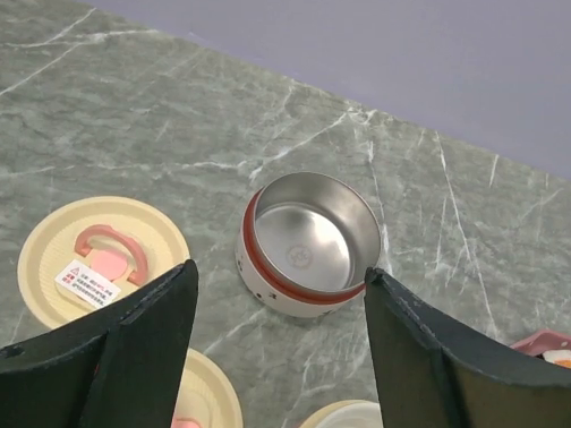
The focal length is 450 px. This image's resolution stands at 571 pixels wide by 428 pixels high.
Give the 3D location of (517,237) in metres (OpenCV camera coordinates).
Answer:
(0.267, 0.027, 0.501)

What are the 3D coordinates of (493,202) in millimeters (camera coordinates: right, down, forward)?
(248, -14, 519)

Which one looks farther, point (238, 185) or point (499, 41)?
point (499, 41)

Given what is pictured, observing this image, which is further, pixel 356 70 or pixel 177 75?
pixel 356 70

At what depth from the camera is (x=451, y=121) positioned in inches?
21.56

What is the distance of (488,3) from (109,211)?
1.325 ft

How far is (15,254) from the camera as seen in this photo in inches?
12.71

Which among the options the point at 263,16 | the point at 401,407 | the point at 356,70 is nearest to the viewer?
the point at 401,407

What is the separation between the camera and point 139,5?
18.82 inches

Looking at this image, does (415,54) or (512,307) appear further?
(415,54)

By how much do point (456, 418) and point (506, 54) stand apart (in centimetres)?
50.6

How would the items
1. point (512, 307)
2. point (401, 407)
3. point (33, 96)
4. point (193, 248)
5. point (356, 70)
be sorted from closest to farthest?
1. point (401, 407)
2. point (193, 248)
3. point (33, 96)
4. point (512, 307)
5. point (356, 70)

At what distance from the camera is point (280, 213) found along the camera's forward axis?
396 millimetres

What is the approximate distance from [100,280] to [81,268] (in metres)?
0.016

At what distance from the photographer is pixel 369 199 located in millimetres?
459

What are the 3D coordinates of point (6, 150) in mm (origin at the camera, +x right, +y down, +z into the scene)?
(-226, -52, 363)

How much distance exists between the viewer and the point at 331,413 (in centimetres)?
27.6

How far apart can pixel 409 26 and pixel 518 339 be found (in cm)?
33.6

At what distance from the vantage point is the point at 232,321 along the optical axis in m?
0.347

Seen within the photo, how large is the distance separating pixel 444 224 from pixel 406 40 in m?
0.203

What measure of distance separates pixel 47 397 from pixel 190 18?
1.598 ft

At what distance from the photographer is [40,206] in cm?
34.7

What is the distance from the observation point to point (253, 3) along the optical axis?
1.522 ft
